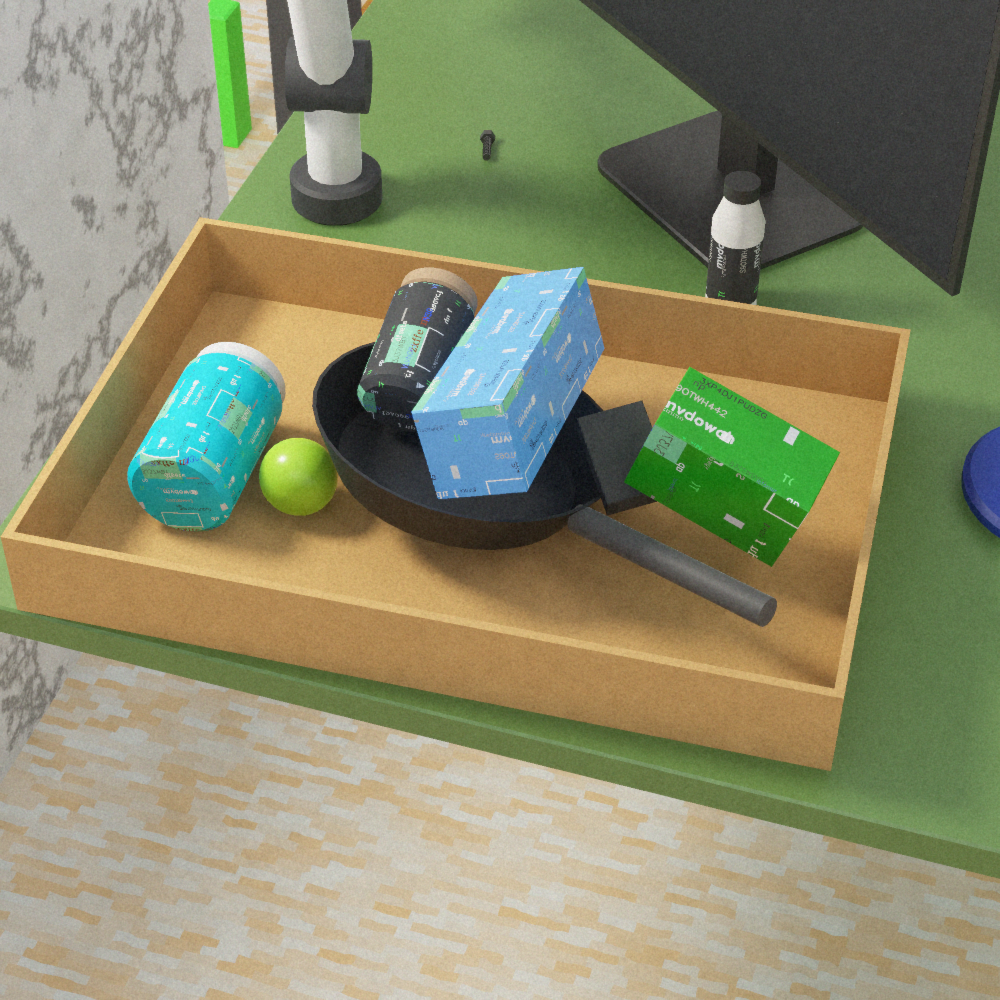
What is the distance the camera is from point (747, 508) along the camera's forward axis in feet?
4.75

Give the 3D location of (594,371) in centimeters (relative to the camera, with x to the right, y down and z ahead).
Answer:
(7.9, -10.7, 170.1)

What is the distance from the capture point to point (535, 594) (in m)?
1.51

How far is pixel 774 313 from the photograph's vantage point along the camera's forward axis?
1641 mm

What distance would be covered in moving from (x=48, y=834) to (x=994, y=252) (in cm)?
128.8

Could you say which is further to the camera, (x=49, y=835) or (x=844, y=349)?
(x=49, y=835)

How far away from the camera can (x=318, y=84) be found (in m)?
1.76

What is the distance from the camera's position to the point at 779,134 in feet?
5.83

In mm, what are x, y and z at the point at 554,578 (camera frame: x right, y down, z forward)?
(41, 59, 1526)

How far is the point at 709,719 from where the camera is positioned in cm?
139.3

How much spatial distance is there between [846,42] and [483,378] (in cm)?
45.1

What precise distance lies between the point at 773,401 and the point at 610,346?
14.4cm

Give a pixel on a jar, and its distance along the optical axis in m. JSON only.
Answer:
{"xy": [415, 343], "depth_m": 1.547}

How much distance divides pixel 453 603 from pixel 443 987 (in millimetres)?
880

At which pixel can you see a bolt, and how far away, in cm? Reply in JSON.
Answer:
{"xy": [487, 143], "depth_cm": 193.4}

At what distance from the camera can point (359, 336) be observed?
1.73 meters

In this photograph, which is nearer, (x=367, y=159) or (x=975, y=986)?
(x=367, y=159)

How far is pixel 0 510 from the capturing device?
2309 millimetres

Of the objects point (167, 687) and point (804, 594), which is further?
point (167, 687)
